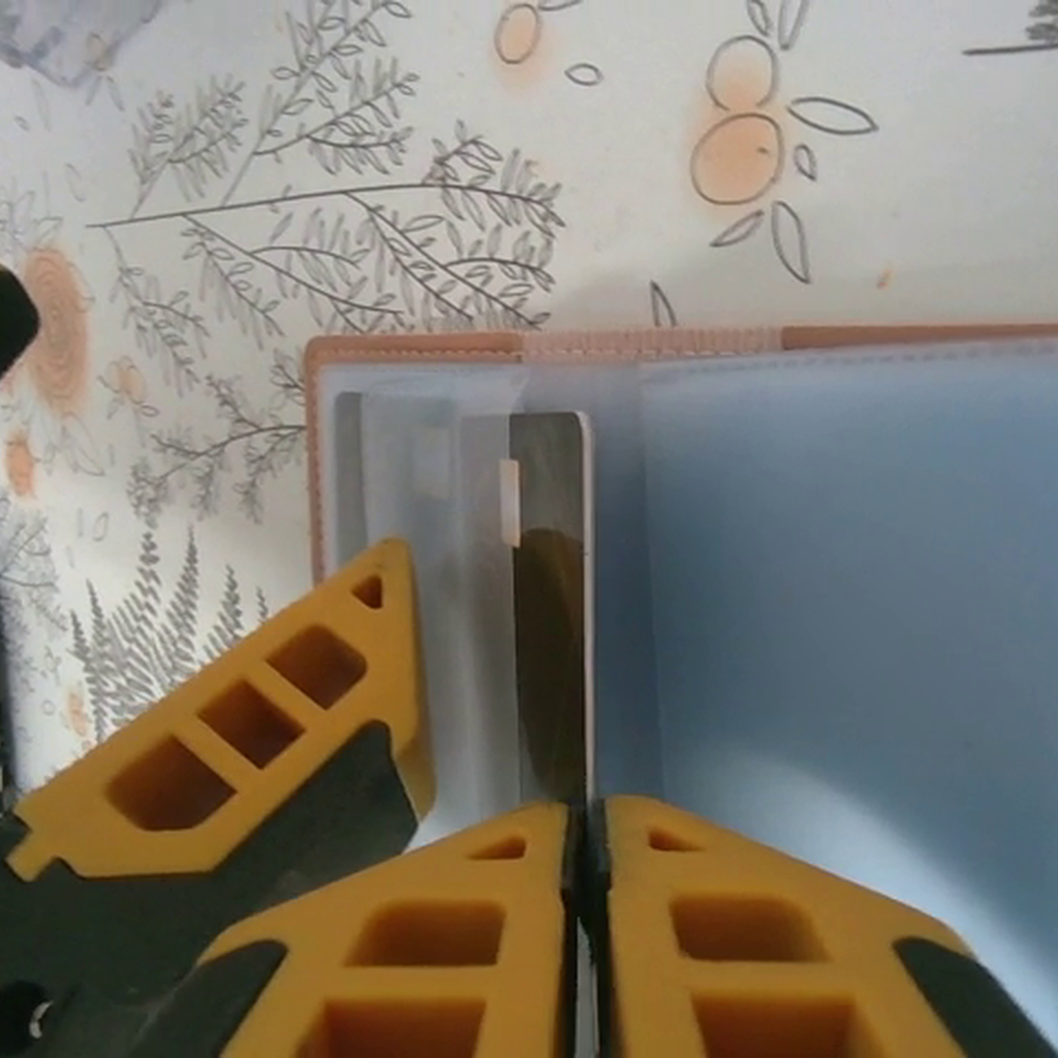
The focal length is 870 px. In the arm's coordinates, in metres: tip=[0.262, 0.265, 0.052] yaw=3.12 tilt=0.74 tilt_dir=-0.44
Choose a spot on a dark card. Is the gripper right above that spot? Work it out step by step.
Dark card: at (552, 598)
Where the gripper would land: (727, 752)
Offset right in the picture ≈ -0.012 m
Offset up in the picture ≈ 0.023 m
Picture right, in the arm's axes = (cos(yaw), sin(yaw)) = (cos(3.12), sin(3.12)) = (-1.000, 0.022)
Picture up, in the arm's axes = (-sin(yaw), cos(yaw)) = (-0.022, -1.000)
Move = offset right × picture right + offset up × picture up = -0.012 × (-1.000, 0.022) + 0.023 × (-0.022, -1.000) = (0.011, -0.023) m
Target = tip + move = (0.262, 0.265) + (0.011, -0.023) = (0.273, 0.242) m
Distance to move = √(0.011² + (-0.023)²) = 0.025 m
Lined up (within 0.02 m)? 0.025 ≥ 0.02, so no
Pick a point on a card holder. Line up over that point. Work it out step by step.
Card holder: at (889, 664)
Where the gripper would land: (727, 752)
Offset right in the picture ≈ 0.021 m
Offset up in the picture ≈ 0.016 m
Picture right, in the arm's axes = (cos(yaw), sin(yaw)) = (cos(3.12), sin(3.12)) = (-1.000, 0.022)
Picture up, in the arm's axes = (-sin(yaw), cos(yaw)) = (-0.022, -1.000)
Move = offset right × picture right + offset up × picture up = 0.021 × (-1.000, 0.022) + 0.016 × (-0.022, -1.000) = (-0.021, -0.016) m
Target = tip + move = (0.262, 0.265) + (-0.021, -0.016) = (0.241, 0.249) m
Distance to move = √((-0.021)² + (-0.016)²) = 0.026 m
Lined up before the move (within 0.02 m)? 0.026 ≥ 0.02, so no
